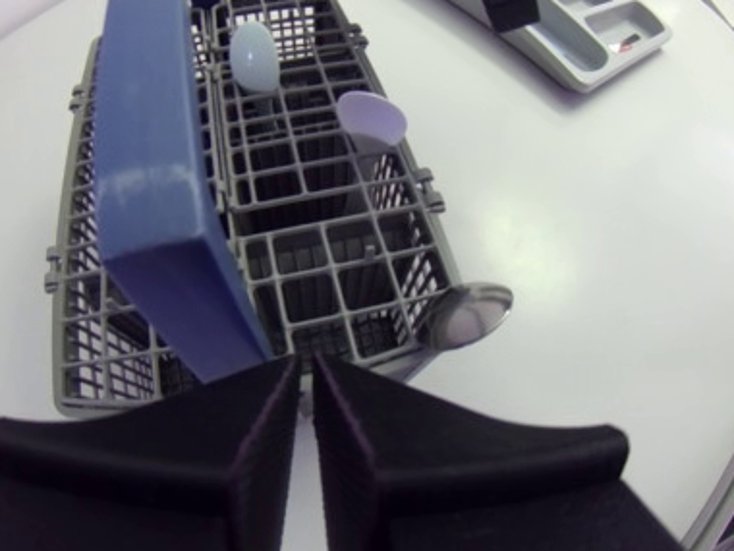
[INFO] pixel column 514, row 261 distance from viewpoint (centimeters): 29.1
[INFO] lens-to-pixel column 526, row 35 distance (centimeters): 35.0
[INFO] range to pixel column 613, row 113 (centimeters): 36.6
[INFO] pixel column 566, row 45 camera depth (centimeters): 39.0
[INFO] farther of pixel column 578, row 4 and pixel column 14, row 501: pixel column 578, row 4
[INFO] distance between pixel column 613, row 113 and pixel column 566, row 45 (centimeters): 9.2
[INFO] pixel column 566, row 319 camera depth (centimeters): 27.7
